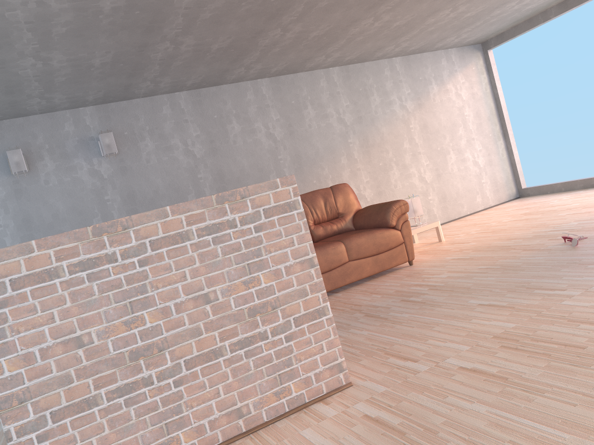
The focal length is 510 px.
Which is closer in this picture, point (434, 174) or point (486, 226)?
point (486, 226)

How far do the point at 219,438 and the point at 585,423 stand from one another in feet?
4.59

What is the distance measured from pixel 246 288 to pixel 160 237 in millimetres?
438

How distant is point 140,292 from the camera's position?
2109 mm

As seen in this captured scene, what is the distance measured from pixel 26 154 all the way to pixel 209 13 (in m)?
2.64

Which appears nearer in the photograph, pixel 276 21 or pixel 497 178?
pixel 276 21

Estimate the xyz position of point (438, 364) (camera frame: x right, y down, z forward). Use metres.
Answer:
(0.68, 0.68, 2.45)

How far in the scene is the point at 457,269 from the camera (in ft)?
14.2

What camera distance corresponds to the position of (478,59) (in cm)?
791

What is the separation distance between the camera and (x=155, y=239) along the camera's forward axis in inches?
84.6

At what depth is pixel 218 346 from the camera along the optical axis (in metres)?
2.23

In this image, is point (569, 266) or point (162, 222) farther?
point (569, 266)

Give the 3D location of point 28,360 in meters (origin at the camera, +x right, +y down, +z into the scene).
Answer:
(-1.00, 0.52, 1.93)

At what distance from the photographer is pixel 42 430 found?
1.93 meters

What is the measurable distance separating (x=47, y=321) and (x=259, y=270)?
0.88 meters

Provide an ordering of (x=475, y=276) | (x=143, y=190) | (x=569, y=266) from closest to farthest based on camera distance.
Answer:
(x=569, y=266), (x=475, y=276), (x=143, y=190)

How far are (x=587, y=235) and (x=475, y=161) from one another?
3.63 meters

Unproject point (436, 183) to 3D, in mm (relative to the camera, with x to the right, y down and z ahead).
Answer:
(2009, -555, 7407)

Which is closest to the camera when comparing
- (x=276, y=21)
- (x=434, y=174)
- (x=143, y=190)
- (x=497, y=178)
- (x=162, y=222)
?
(x=162, y=222)

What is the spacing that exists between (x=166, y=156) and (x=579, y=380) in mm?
4841

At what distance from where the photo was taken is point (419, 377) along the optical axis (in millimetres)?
2367

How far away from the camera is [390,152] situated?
711cm

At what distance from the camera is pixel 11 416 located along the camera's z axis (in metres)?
1.89
